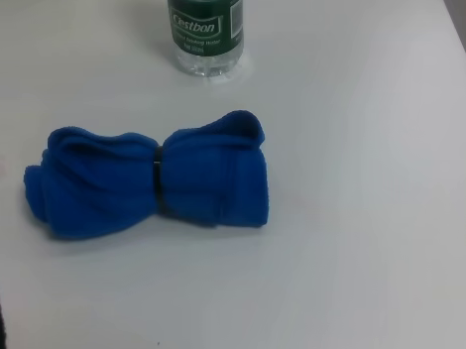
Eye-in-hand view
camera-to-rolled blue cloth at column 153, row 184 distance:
39.9 centimeters
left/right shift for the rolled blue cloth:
Left 5.5 centimeters
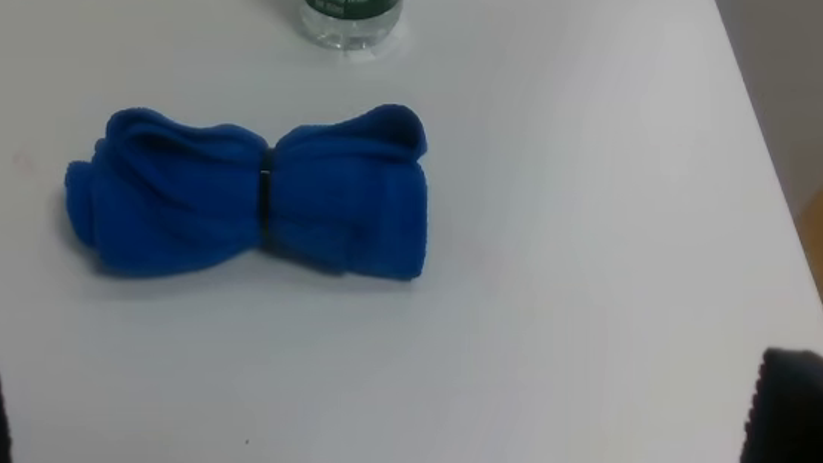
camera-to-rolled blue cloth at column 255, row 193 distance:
39.7 centimeters
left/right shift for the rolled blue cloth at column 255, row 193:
Left 4.3 centimeters
